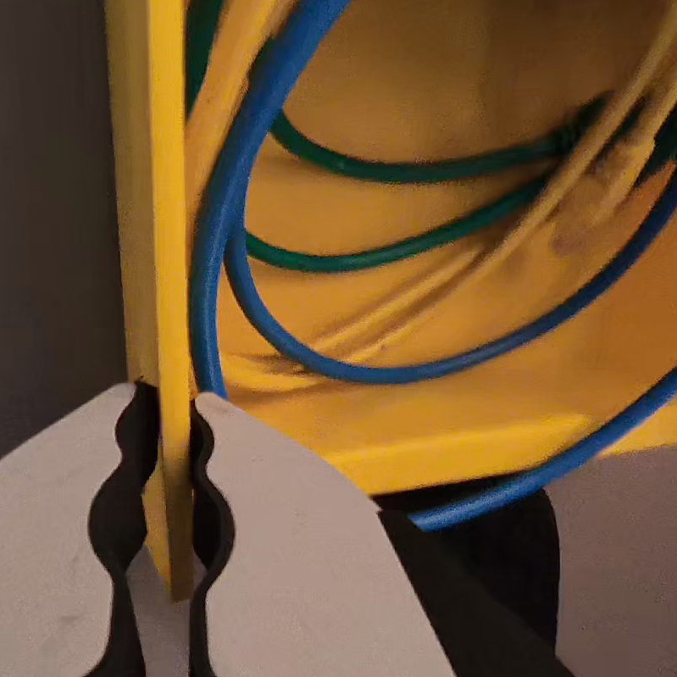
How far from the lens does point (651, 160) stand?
0.233m

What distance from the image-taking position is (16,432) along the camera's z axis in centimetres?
19.4

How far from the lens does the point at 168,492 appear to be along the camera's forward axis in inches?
4.85

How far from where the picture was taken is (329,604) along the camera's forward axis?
0.079 metres

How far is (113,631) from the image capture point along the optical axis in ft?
0.226

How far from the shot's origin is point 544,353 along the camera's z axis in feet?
0.885

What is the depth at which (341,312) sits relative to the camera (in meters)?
0.230
